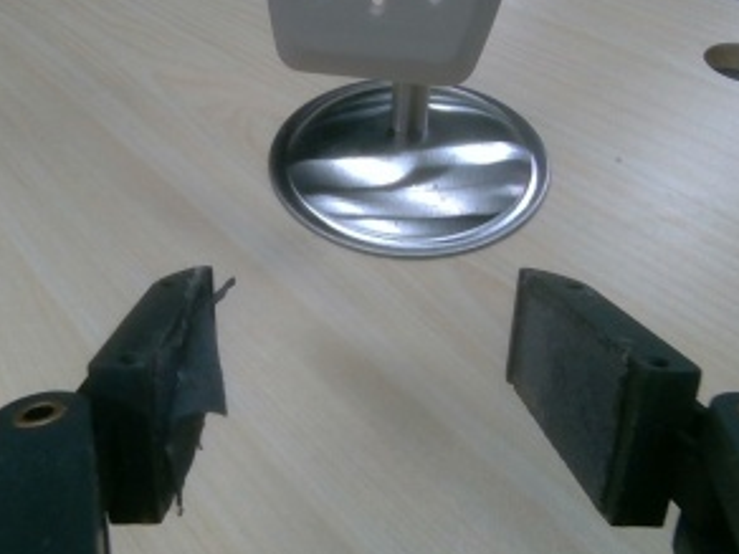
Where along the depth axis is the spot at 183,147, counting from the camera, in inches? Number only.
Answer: 12.0
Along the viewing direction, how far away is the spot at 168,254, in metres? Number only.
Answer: 0.256
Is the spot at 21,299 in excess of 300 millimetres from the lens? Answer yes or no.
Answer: No.
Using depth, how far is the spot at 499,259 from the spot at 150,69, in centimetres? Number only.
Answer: 26.3
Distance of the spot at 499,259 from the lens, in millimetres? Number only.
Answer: 259
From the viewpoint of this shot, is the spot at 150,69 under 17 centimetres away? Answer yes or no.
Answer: No.
